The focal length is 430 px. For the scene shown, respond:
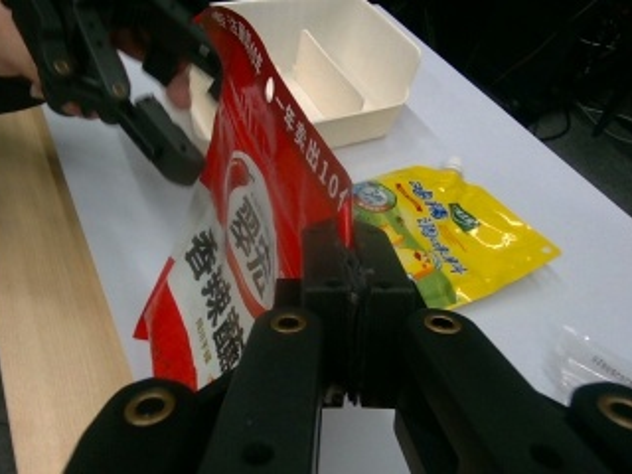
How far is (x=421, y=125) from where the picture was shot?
0.496 m

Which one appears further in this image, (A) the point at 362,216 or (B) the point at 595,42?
(B) the point at 595,42

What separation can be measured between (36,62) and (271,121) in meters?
0.126

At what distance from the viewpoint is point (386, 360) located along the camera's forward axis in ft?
0.254

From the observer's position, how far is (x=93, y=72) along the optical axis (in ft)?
0.593

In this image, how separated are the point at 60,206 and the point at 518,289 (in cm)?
40.4

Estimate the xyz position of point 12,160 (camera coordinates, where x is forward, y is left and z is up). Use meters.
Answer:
(0.383, 0.281, 0.071)

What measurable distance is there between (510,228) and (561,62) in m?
1.417

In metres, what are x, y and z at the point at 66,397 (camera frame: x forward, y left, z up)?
(0.275, 0.165, -0.106)

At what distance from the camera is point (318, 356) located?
64 mm

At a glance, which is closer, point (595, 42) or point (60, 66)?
point (60, 66)

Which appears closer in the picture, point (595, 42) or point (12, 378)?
point (12, 378)

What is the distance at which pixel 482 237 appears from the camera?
15.19 inches

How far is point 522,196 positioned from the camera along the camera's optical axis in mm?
452

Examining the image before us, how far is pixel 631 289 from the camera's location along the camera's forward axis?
1.315ft

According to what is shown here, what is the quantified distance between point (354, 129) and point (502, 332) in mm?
222

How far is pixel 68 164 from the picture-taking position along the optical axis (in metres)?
0.367

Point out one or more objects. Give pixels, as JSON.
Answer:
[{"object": "red film", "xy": [245, 228]}]
